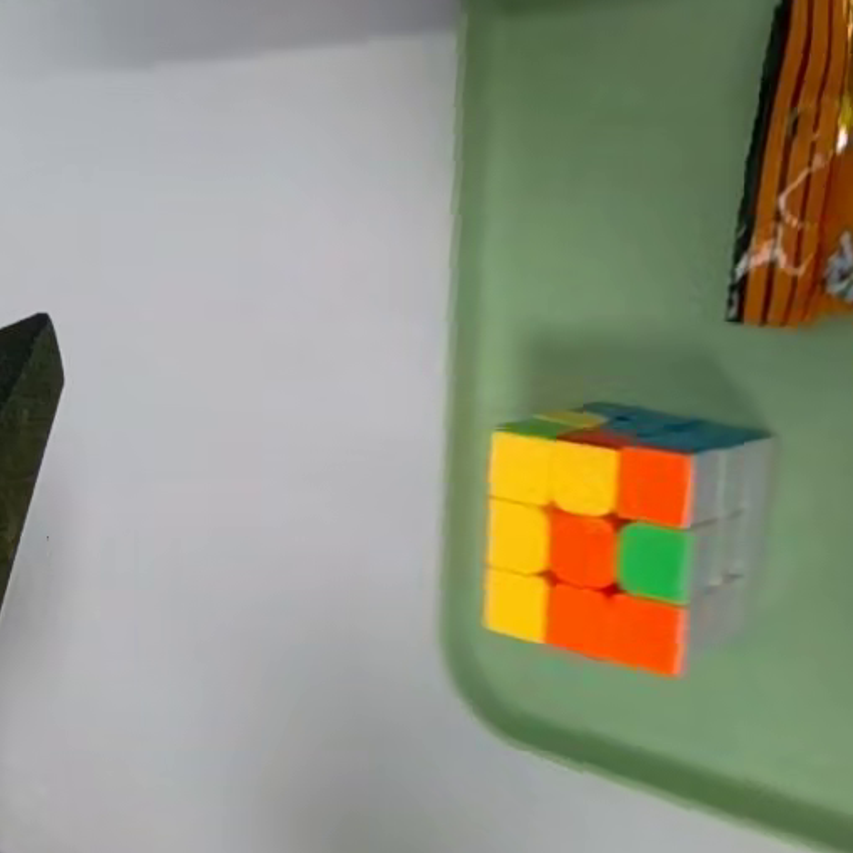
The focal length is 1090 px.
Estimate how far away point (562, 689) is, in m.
0.346
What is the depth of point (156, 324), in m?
0.451
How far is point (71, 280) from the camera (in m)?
0.483
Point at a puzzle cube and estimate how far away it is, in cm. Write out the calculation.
Position in the image: (625, 486)
Endpoints: (487, 509), (755, 562)
Size in the image = √((755 - 487)² + (562 - 509)²) = 273 px
Actual size ≈ 7.3 cm
Distance = focal length · actual size / size in the image = 1090 · 7.3 / 273 = 29.1 cm
